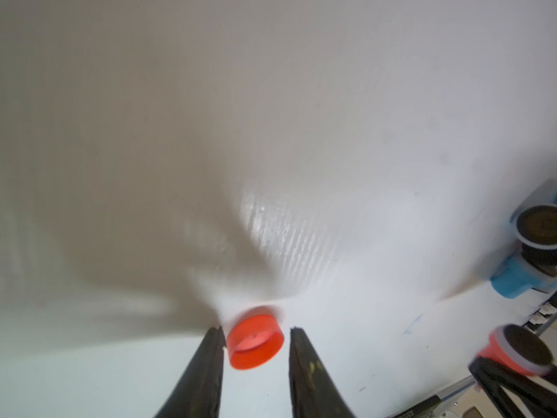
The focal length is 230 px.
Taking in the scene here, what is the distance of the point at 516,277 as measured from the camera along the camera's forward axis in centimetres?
19.8

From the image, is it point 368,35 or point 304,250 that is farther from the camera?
point 304,250

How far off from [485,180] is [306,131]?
10.6cm

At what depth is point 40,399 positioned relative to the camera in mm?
74

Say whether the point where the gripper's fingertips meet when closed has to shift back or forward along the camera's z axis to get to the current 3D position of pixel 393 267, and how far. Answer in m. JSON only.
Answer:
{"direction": "forward", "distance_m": 0.034}

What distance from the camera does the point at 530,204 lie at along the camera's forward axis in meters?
0.165

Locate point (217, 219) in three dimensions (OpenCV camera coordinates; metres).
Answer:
(-0.019, 0.003, 0.070)

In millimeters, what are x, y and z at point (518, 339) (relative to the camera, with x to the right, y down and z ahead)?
(173, 89, 188)

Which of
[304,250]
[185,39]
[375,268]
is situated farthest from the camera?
[375,268]

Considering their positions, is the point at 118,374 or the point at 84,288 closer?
the point at 84,288

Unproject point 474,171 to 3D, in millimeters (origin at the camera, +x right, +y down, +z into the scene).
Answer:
(86, -15, 112)

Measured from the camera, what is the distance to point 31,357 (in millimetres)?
65

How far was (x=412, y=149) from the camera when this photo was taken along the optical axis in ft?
0.287

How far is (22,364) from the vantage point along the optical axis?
6.4 centimetres

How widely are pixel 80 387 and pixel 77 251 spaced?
0.196ft

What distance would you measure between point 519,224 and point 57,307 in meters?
0.241

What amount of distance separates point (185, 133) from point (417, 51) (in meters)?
0.067

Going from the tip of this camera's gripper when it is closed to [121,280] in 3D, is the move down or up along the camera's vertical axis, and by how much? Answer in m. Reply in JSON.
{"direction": "up", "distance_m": 0.030}

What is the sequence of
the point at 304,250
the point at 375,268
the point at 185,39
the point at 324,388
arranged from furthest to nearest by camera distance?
the point at 375,268 → the point at 304,250 → the point at 324,388 → the point at 185,39

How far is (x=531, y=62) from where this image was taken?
3.60 inches

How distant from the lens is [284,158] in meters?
0.068

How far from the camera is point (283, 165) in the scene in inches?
2.72

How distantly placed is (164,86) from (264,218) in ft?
0.149

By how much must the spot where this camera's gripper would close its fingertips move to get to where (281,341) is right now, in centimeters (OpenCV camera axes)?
(1.0, 0.7, 1.2)

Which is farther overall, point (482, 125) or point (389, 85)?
point (482, 125)

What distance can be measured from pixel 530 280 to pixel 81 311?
27.5cm

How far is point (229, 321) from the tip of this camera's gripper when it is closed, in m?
0.013
